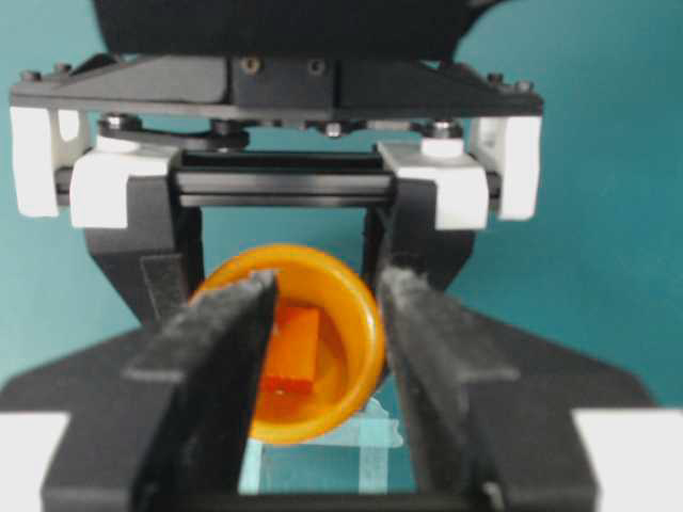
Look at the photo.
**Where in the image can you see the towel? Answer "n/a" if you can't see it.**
n/a

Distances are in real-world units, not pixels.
**I want to know how far point (326, 320) is from point (283, 458).**
9.9 centimeters.

**Estimate depth: the cup. Answer "n/a" if you can't see it.**
20.0 centimeters.

**What depth would a depth sensor at the camera report for the pale blue tape square? Answer "n/a" if you can't see it.**
29.5 centimeters.

**What's the depth of point (49, 22) in this frame?**
35.0 centimeters.

